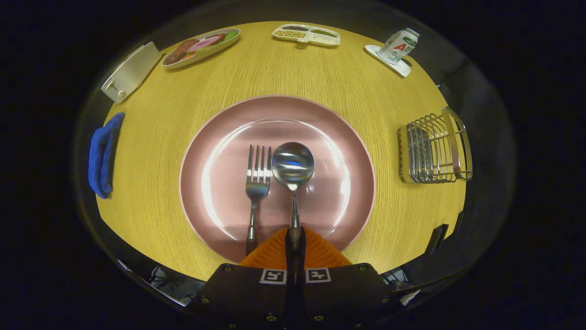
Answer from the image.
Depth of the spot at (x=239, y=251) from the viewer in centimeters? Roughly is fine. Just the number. 13
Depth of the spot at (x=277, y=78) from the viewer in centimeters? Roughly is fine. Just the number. 18
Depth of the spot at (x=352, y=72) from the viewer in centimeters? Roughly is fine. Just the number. 20
